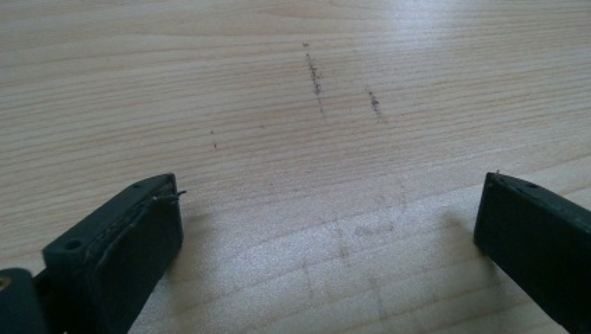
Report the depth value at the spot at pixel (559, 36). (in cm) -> The depth is 13.5 centimetres.
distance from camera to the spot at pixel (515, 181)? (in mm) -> 75 millimetres.
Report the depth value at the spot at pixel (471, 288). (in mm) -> 89 millimetres, roughly.
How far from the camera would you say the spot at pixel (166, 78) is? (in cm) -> Looks like 12.7 centimetres.
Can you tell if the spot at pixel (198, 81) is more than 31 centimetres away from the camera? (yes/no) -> No
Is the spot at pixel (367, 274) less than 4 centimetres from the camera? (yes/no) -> No
